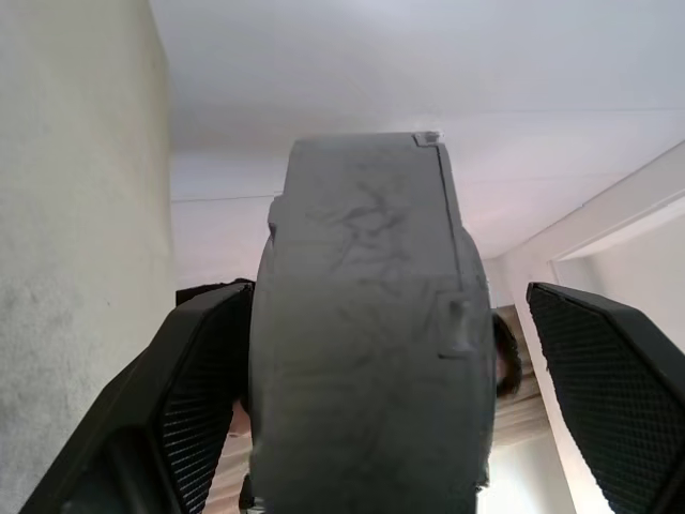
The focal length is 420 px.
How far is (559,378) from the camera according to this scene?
0.279ft

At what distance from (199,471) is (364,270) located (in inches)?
1.75

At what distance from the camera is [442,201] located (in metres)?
0.086

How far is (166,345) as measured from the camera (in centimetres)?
6.9

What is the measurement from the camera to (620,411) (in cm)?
6.8

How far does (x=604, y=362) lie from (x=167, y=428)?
0.072 metres

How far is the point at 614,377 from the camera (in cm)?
6.9

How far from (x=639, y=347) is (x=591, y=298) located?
0.65 inches

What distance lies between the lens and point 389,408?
0.219 feet

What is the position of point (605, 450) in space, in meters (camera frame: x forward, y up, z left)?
(0.074, -0.033, -0.047)

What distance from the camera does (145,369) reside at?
6.5 centimetres

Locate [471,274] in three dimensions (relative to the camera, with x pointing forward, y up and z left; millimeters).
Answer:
(77, -2, -24)

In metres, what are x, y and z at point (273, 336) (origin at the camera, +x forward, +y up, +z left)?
(0.072, -0.012, 0.012)

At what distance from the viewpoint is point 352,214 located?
0.278ft

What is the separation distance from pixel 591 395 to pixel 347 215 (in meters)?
0.056

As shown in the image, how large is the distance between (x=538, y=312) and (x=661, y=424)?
3.4cm

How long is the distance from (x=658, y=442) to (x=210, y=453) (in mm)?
72

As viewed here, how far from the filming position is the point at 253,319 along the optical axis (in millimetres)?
73
